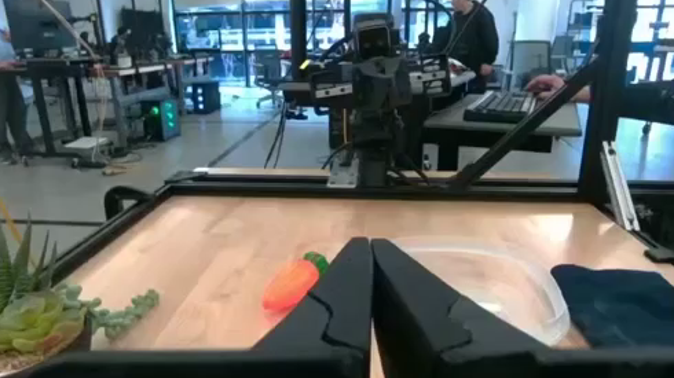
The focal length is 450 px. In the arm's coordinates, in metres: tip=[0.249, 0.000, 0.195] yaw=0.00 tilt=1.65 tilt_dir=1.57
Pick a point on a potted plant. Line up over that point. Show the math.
Potted plant: at (14, 322)
Going straight down, the gripper lands: below the picture
Error right in the picture ≈ -0.232 m
Error up in the picture ≈ 0.168 m
Picture right, in the arm's axes = (cos(yaw), sin(yaw)) = (cos(0.00), sin(0.00)) = (1.000, 0.000)
Picture up, in the arm's axes = (-sin(yaw), cos(yaw)) = (0.000, 1.000)
Move = error right × picture right + error up × picture up = -0.232 × (1.000, 0.000) + 0.168 × (0.000, 1.000) = (-0.232, 0.168) m
Target = tip + move = (0.249, 0.000) + (-0.232, 0.168) = (0.017, 0.168) m
Distance to move = √((-0.232)² + 0.168²) = 0.286 m
Already lined up (within 0.02 m)? 0.286 ≥ 0.02, so no
